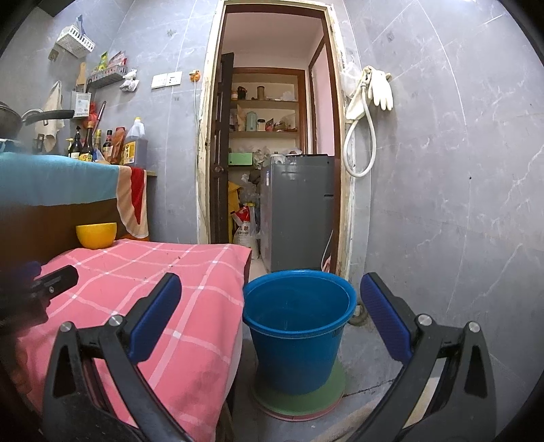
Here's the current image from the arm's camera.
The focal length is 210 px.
* **the spot at 110,307 distance to camera (cm):** 21
* **straight-line distance the spot at 150,227 to the spot at 392,57 (cm):** 138
* **the spot at 307,168 to the spot at 110,307 dist (cm):** 128
* **the spot at 229,222 → the spot at 287,299 length (cm):** 136
* **distant one of the spot at 392,57, the spot at 150,227:** spot at 150,227
